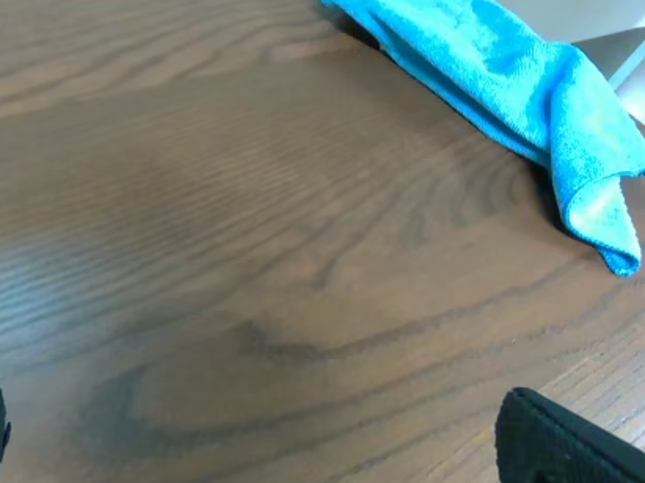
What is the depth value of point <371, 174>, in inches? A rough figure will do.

~13 inches

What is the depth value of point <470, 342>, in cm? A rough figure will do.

~29 centimeters

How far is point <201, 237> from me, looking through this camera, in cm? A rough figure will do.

~27 centimeters

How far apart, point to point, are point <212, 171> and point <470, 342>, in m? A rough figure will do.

~0.17 meters

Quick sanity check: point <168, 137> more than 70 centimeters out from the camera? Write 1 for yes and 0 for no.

0

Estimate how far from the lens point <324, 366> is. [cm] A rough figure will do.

~25 centimeters

